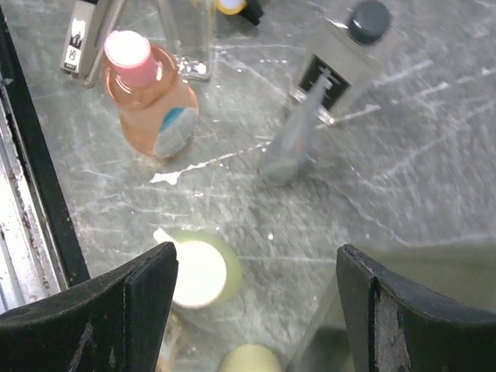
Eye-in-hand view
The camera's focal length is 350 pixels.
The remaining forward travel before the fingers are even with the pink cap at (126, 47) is 0.158m.
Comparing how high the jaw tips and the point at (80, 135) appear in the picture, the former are lower.
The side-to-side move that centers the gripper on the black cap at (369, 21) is 0.088m right.
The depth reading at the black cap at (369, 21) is 0.294m.
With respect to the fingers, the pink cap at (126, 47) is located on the left.
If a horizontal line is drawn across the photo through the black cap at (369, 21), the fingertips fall below it.
